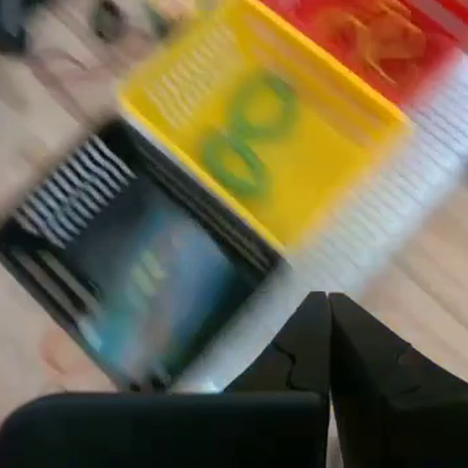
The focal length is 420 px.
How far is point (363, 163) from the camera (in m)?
0.303
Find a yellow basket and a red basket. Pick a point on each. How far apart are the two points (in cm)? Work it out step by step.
Yellow basket: at (242, 47), depth ≈ 30.7 cm
Red basket: at (395, 39), depth ≈ 31.6 cm
Difference in the image plane ≈ 11.5 cm
Depth difference = 31.6 - 30.7 = 0.9 cm
Total distance = √(difference in the image plane² + depth difference²) = √(11.5² + 0.9²) = 11.5 cm
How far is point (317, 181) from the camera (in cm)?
30.1
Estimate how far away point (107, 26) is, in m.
0.502
